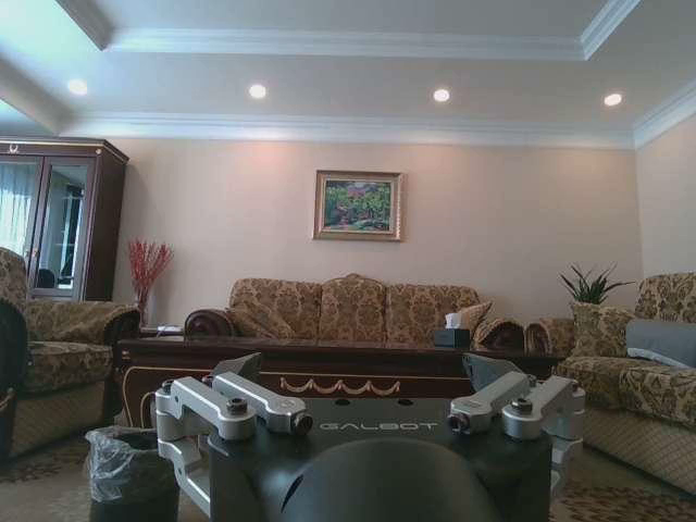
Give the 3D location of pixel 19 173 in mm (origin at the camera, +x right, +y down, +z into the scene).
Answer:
(-2696, -760, 3502)

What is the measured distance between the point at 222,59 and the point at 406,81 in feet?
4.602

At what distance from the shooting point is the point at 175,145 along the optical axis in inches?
154.96

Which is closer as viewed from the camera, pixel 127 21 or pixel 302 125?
pixel 127 21

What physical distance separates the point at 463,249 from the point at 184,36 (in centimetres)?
276.5

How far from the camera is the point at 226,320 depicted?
112.16 inches

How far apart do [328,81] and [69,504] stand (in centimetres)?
309.1

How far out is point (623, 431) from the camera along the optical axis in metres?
1.800

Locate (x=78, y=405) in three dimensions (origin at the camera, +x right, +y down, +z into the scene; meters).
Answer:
(-1.241, 0.662, 1.979)

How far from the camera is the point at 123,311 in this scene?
2247mm

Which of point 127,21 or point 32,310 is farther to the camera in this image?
point 127,21

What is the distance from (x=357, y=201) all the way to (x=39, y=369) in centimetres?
272.5

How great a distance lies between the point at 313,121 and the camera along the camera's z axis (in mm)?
3932

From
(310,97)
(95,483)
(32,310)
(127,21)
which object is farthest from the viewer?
(310,97)

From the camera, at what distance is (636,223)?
3.797 m

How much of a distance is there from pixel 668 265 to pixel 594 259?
0.531 m

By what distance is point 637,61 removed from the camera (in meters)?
2.999

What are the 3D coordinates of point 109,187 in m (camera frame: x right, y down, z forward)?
(-2.000, -0.660, 3.615)

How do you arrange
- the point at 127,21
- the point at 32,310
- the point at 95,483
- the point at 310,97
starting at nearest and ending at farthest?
the point at 95,483 → the point at 32,310 → the point at 127,21 → the point at 310,97

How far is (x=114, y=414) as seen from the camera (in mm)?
2273

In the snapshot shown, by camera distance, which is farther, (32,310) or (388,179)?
(388,179)

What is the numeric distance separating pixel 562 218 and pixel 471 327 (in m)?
1.682

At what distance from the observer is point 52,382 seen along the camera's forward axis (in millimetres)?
1721
